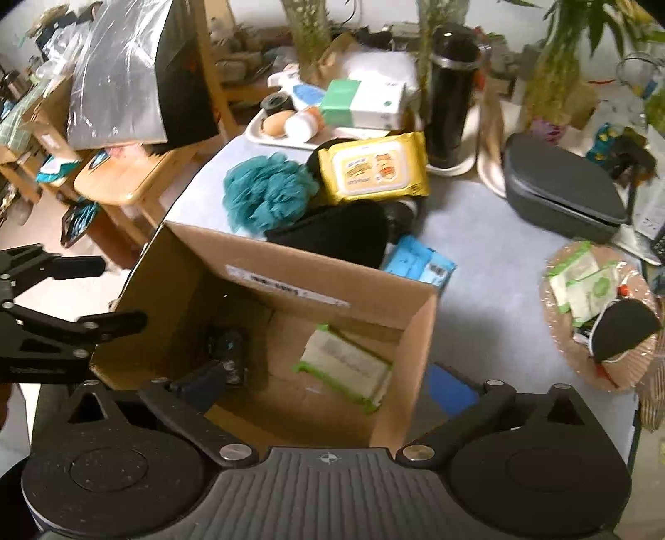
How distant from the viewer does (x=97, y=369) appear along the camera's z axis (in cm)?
21.3

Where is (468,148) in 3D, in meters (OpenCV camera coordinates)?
(0.238, -0.240, 0.458)

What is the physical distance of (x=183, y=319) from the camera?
0.326 metres

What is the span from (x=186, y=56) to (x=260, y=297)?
2.258 ft

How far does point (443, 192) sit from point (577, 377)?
0.332 metres

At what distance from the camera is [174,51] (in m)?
0.506

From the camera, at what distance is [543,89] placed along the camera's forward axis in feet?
1.191

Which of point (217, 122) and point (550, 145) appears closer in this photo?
point (550, 145)

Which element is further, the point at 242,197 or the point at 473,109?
the point at 473,109

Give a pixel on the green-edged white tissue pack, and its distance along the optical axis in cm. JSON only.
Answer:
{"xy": [345, 366], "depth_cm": 33.2}

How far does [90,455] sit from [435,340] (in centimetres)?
35.7

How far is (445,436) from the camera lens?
6.0cm

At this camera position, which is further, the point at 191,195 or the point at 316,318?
the point at 191,195

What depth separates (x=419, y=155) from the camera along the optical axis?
363 mm

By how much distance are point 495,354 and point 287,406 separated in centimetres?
25.5

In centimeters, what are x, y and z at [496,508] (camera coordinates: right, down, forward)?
(2.7, 3.6, 3.6)

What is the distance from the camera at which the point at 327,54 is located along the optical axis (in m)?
0.486

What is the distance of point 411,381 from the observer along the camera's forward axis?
196mm
